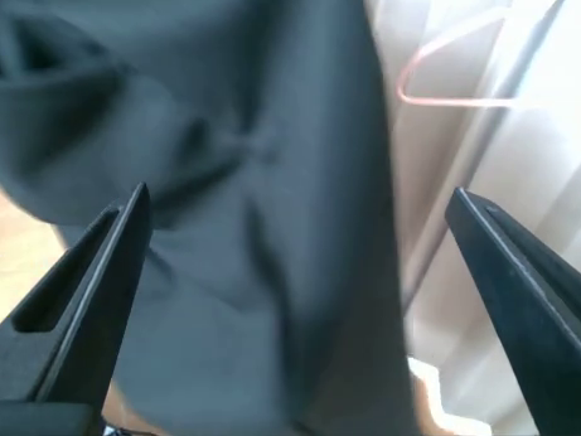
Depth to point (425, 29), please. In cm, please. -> 77.2
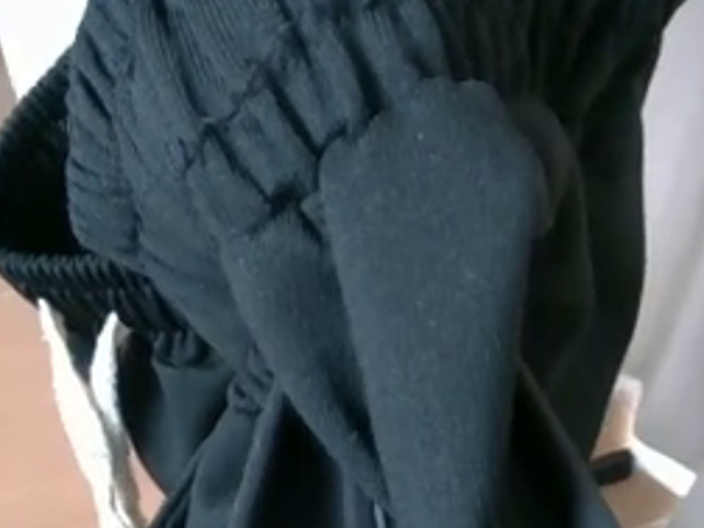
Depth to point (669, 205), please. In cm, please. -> 124.1
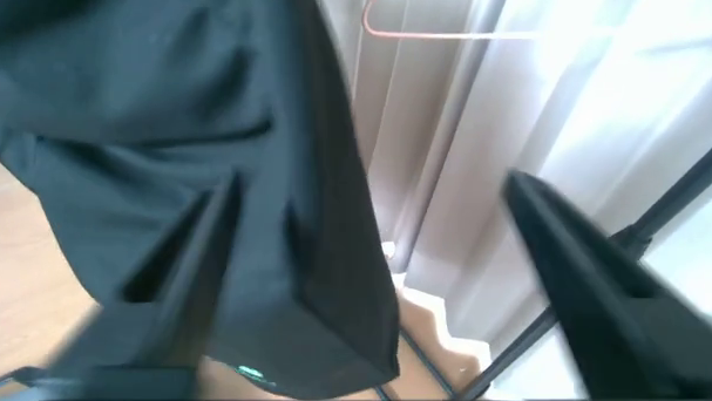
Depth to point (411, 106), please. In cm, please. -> 92.8
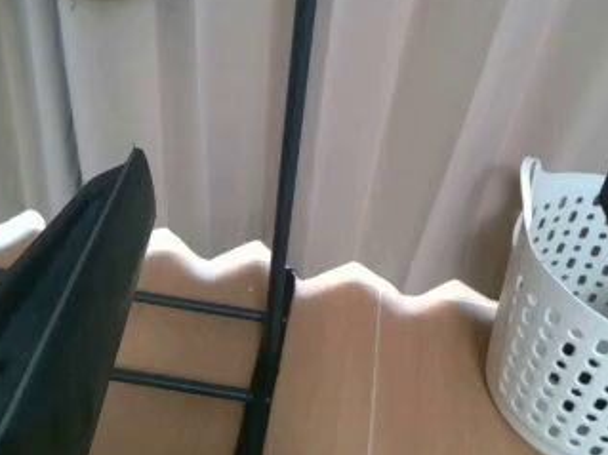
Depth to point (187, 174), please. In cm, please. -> 104.3
